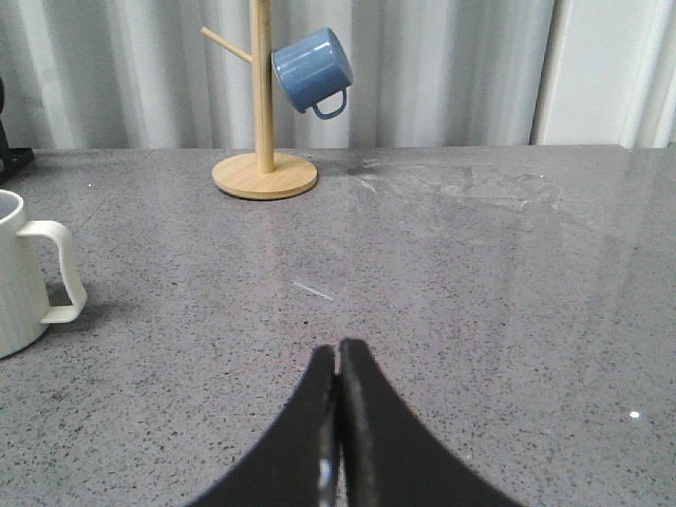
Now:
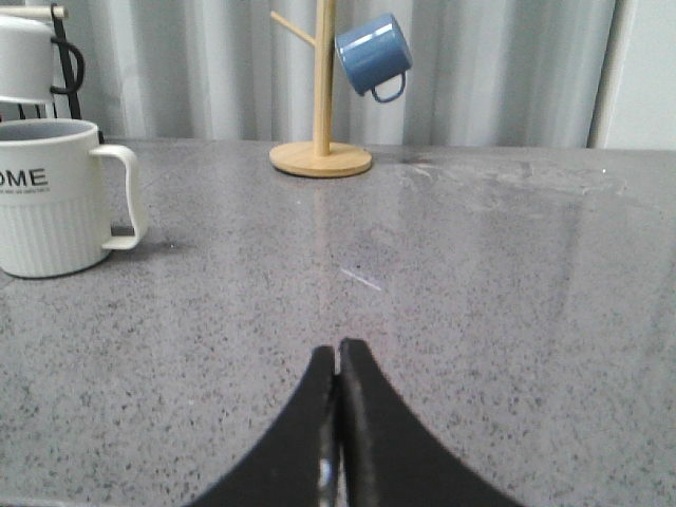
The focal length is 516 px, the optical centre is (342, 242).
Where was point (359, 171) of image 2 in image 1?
[305, 189]
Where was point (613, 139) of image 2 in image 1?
[553, 133]
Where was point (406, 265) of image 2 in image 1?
[353, 317]
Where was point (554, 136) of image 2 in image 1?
[495, 134]
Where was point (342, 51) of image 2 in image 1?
[280, 69]
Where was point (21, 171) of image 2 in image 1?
out of view
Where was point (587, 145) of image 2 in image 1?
[530, 138]
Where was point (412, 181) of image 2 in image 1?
[358, 199]
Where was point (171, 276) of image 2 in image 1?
[116, 350]
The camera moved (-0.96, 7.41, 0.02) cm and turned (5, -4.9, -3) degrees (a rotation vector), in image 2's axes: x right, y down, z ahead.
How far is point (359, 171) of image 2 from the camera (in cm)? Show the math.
Match in image 1: (305, 189)
Lens distortion: small
Corrected for the turn = (305, 189) rotated by (-5, 4.9, 3) degrees = (351, 234)
Disparity in y = 234 - 171 = 63 px
Pixels from centre = 234 - 242 = -8 px
Depth = (focal length * move down - pixels from centre * move ahead) / disparity = (516 * 7.41 - (-8) * 0.02) / 63 = (3823.56 - (-0.16)) / 63 = 3823.72 / 63 = 60.7 cm
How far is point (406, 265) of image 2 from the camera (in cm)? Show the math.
Match in image 1: (353, 317)
Lens distortion: small
Corrected for the turn = (353, 317) rotated by (-5, 4.9, 3) degrees = (393, 366)
Disparity in y = 366 - 265 = 101 px
Pixels from centre = 366 - 242 = 124 px
Depth = (focal length * move down - pixels from centre * move ahead) / disparity = (516 * 7.41 - 124 * 0.02) / 101 = (3823.56 - 2.48) / 101 = 3821.08 / 101 = 37.8 cm
